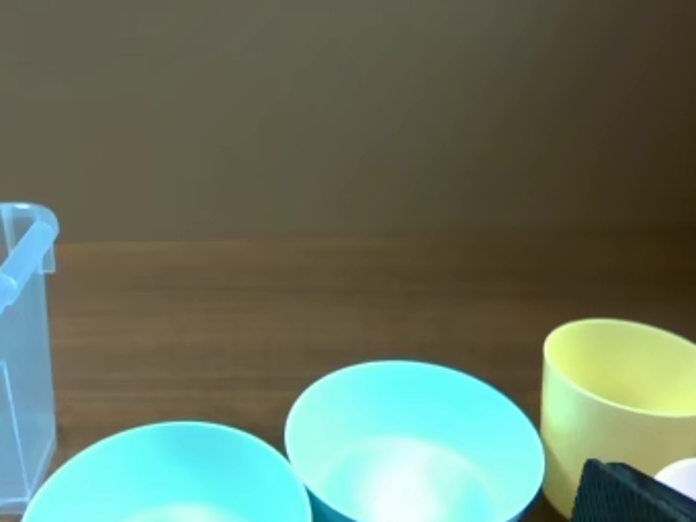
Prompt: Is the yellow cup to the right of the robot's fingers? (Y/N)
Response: Y

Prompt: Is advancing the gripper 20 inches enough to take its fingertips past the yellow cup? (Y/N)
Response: Y

